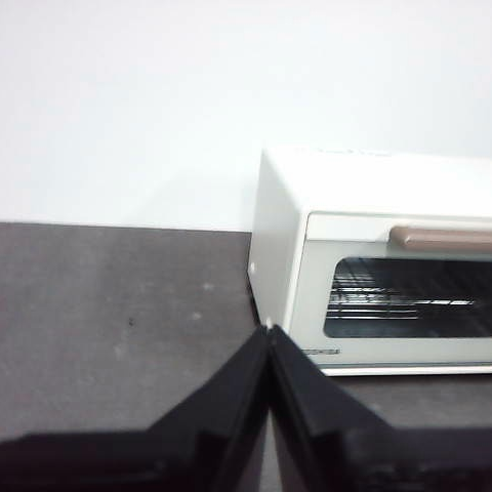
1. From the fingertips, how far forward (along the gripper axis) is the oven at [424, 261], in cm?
28.9 cm
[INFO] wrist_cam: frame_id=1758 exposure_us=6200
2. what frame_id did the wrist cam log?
1758
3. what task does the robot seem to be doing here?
probably approaching the toaster oven
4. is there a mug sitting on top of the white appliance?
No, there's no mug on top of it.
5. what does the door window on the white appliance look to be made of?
clear glass
